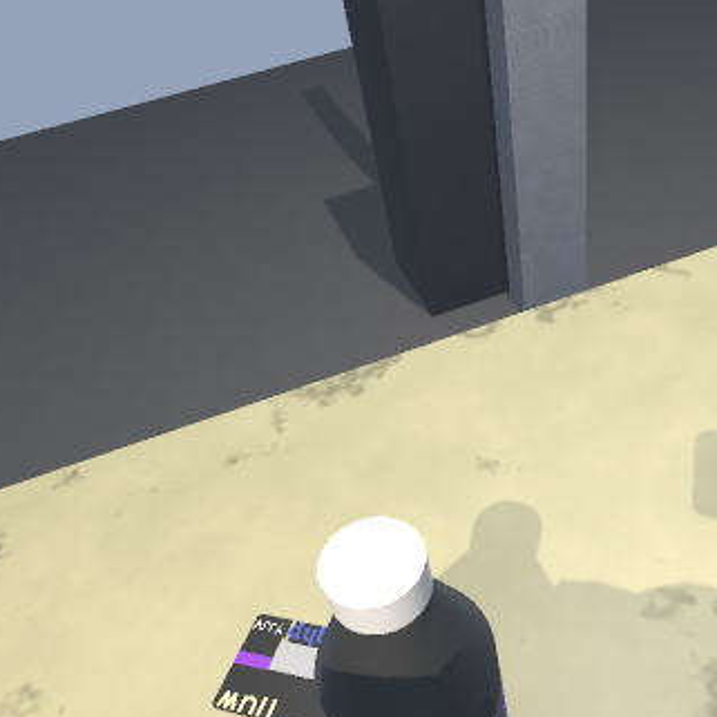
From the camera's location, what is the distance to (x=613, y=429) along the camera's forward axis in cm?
44.3

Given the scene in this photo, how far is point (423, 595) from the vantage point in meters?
0.191

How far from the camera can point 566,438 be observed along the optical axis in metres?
0.446

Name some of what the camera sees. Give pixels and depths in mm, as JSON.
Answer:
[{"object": "bottle", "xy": [416, 666], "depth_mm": 197}, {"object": "card", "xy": [278, 675], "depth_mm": 361}]

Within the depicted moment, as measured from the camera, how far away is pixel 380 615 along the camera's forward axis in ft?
0.606

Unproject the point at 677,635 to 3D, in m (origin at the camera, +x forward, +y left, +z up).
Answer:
(0.329, -0.155, -0.134)

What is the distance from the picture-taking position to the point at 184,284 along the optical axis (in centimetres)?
265.7

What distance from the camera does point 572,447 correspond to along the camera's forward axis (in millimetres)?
439

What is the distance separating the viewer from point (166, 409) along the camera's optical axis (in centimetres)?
210.9

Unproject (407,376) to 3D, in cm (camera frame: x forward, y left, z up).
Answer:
(52.9, -3.7, -1.4)

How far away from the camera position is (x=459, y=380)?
1.682 feet
